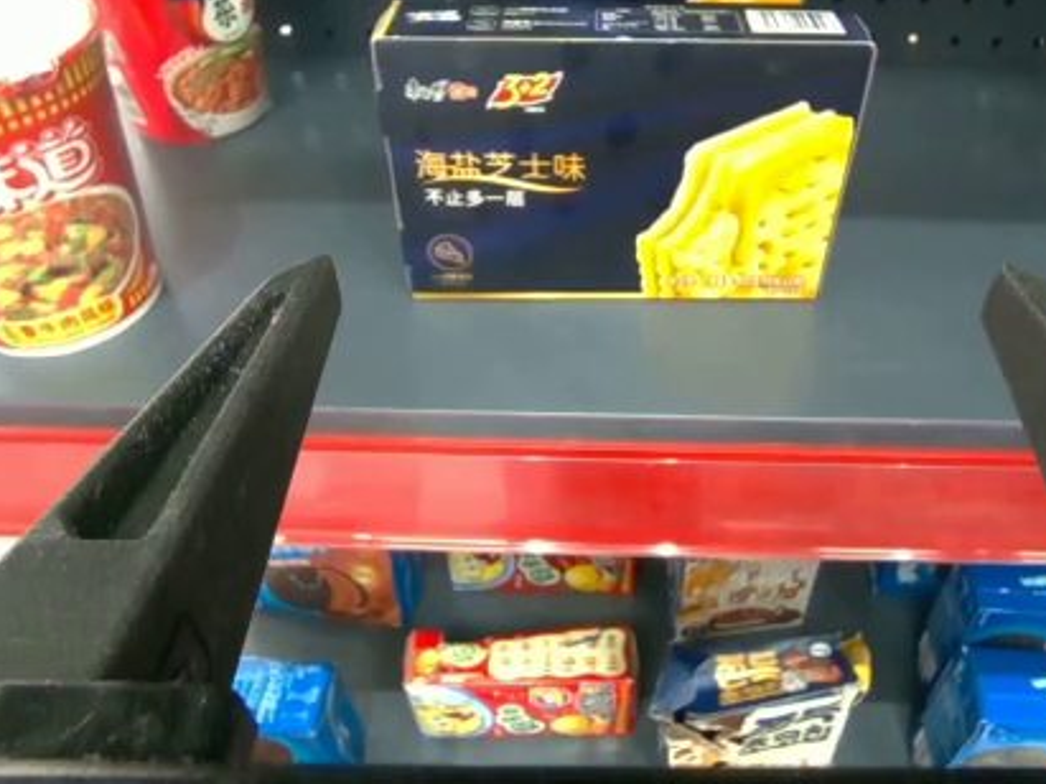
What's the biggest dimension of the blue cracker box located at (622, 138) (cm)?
15.8 cm.
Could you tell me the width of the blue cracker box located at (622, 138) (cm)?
10.2 cm.
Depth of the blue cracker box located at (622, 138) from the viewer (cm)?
27.9 cm.
